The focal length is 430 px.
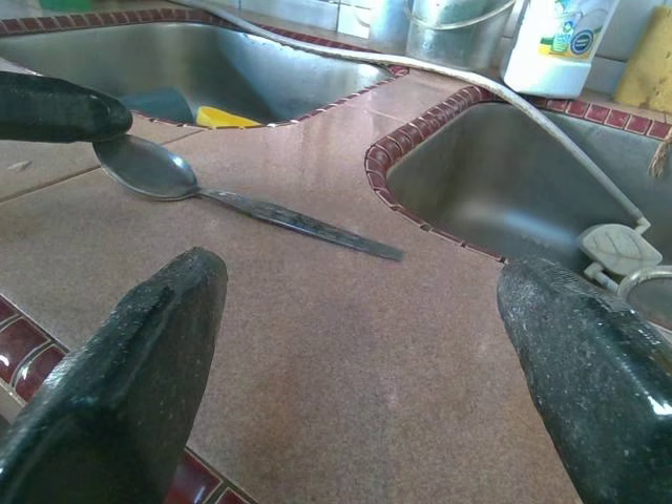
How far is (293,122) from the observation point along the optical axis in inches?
12.54

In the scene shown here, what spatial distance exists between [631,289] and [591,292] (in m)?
0.35

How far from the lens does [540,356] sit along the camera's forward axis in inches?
3.26

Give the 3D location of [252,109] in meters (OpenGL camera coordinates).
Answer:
(-0.127, 0.209, -0.653)

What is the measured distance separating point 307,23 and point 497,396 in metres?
0.64

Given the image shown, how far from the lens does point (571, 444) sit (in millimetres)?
73

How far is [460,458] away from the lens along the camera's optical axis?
0.12 metres

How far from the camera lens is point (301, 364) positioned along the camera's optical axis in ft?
0.47

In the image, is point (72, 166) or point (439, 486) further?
point (72, 166)

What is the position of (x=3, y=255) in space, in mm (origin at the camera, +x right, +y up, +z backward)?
(-135, -5, -171)

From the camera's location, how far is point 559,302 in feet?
0.26

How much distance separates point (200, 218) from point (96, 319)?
7.0 cm

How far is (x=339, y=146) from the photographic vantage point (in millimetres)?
290

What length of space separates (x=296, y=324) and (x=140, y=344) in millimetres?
95

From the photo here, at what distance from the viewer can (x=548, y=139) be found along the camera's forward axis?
1.461ft

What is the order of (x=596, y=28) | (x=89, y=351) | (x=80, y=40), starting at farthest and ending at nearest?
(x=80, y=40), (x=596, y=28), (x=89, y=351)

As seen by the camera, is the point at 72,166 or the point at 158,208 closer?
the point at 158,208

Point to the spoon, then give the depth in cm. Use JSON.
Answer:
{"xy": [142, 168], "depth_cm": 22.3}
